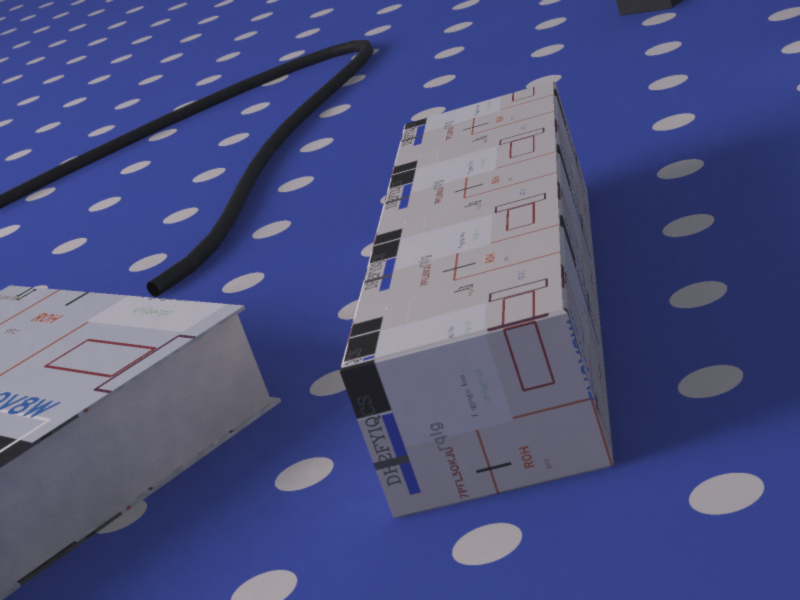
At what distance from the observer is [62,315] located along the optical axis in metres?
0.457

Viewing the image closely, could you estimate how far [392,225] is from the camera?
0.408 metres

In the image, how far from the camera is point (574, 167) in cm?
46.8

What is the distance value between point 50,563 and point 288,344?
11.1 cm

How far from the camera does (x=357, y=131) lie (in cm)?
66.4

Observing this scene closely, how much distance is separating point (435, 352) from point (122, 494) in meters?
0.108

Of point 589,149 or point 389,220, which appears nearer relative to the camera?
point 389,220

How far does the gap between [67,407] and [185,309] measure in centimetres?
5.2

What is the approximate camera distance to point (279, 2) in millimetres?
1034

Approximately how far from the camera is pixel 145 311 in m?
0.437

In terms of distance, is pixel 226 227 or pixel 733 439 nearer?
pixel 733 439

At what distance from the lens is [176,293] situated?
21.27 inches

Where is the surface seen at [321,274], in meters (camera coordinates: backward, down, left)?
(-0.510, -0.008, 0.026)

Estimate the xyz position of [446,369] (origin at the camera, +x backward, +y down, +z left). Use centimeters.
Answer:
(-32.9, 1.5, -1.0)

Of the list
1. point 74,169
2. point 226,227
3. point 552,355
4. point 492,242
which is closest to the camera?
point 552,355

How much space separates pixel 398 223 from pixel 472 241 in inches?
1.41

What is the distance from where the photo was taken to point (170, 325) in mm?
419
